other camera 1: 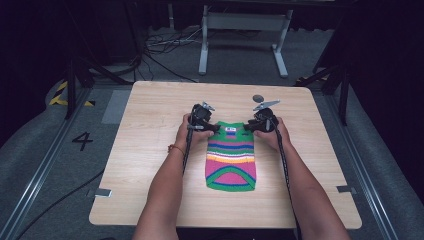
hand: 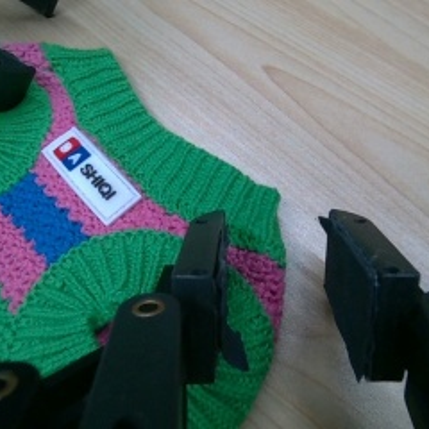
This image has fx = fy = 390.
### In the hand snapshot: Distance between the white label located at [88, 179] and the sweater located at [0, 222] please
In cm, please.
3.0

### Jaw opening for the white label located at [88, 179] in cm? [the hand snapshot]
1.5

